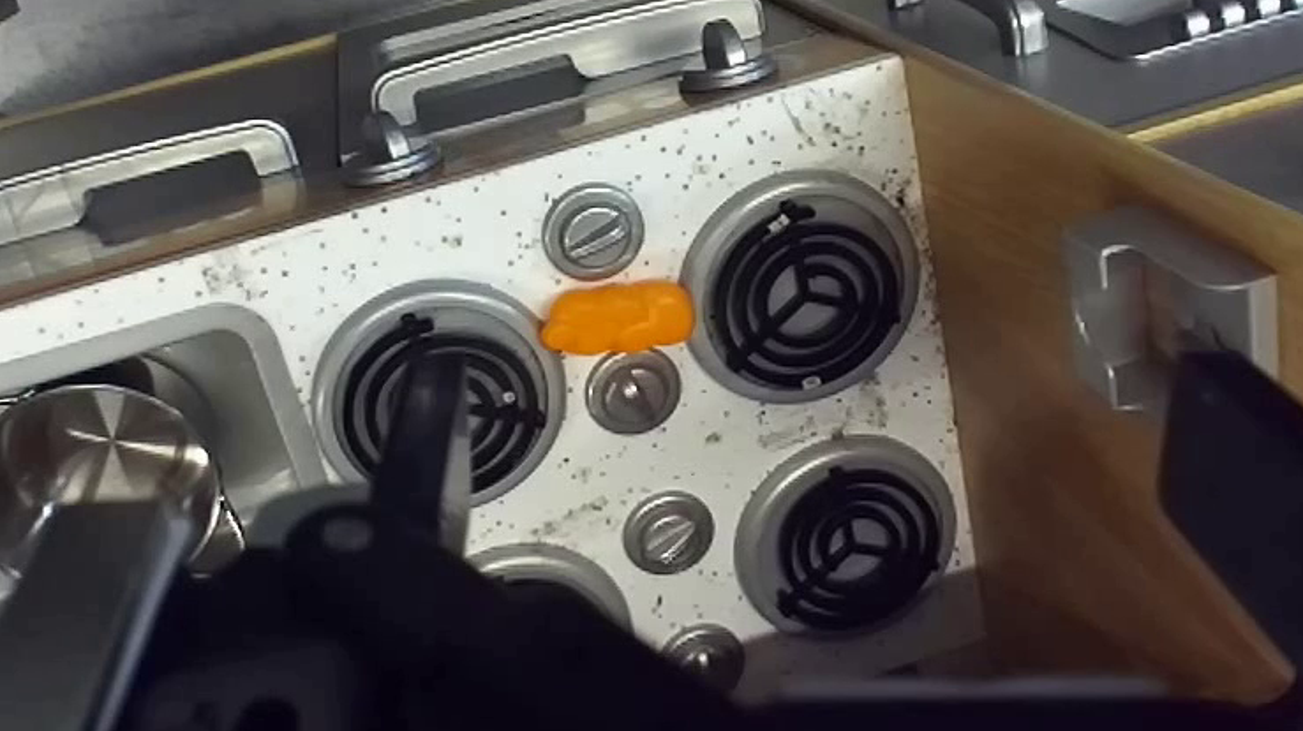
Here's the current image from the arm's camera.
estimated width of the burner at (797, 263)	12 cm
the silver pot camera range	68 cm
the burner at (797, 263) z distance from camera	67 cm
